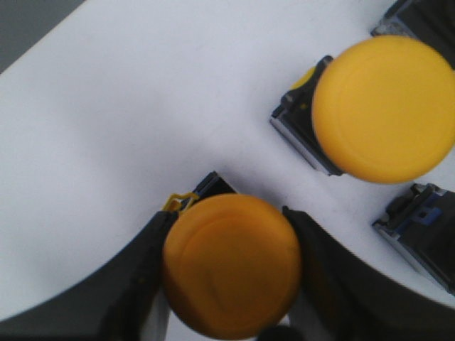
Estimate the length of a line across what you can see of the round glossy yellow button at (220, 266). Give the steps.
Real size ≈ 3.7 cm
Edge pixels: (163, 266), (301, 266)
Size in pixels = 301 − 163 = 138 px
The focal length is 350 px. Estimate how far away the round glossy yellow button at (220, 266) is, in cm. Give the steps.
Distance from the camera = focal length × real size ÷ size in pixels = 350 × 3.7 ÷ 138 = 9.4 cm
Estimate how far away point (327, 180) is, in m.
0.165
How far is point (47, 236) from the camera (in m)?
0.163
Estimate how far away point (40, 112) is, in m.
0.162
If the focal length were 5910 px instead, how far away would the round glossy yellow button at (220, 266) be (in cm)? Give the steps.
Distance from the camera = focal length × real size ÷ size in pixels = 5910 × 3.7 ÷ 138 = 158.5 cm
